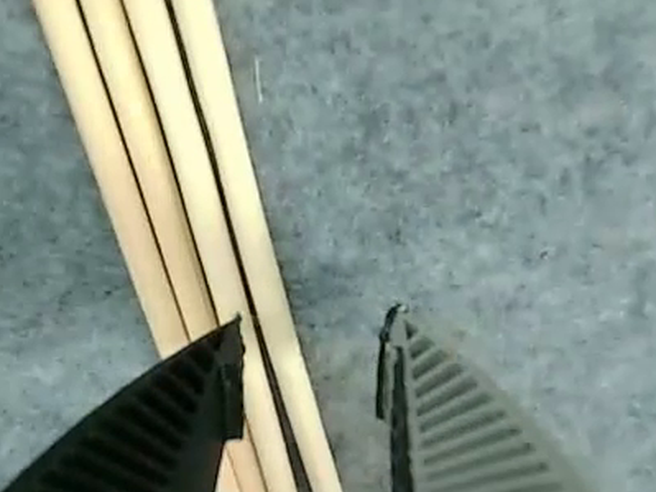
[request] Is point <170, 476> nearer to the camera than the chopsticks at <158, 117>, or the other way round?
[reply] point <170, 476>
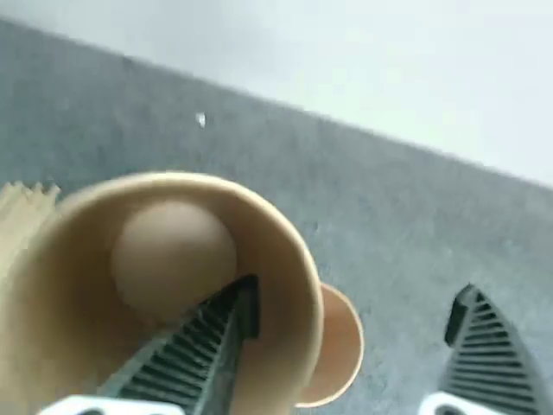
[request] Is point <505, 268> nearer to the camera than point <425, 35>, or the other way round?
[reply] point <425, 35>
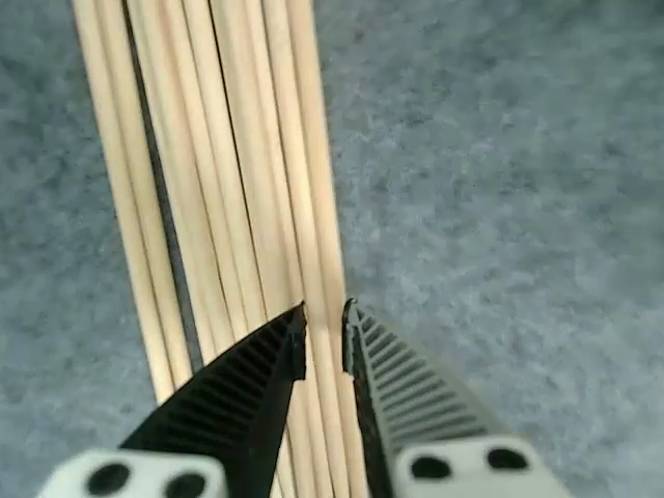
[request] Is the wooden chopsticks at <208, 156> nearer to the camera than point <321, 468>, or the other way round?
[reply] wooden chopsticks at <208, 156>
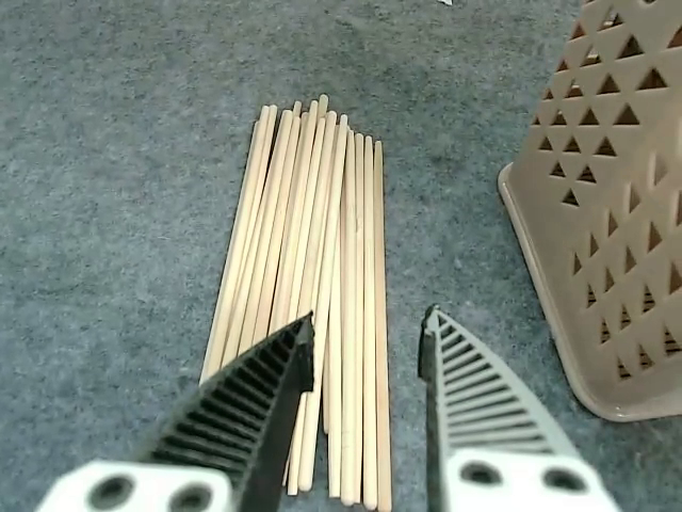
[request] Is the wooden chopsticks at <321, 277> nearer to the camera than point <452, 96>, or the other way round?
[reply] wooden chopsticks at <321, 277>
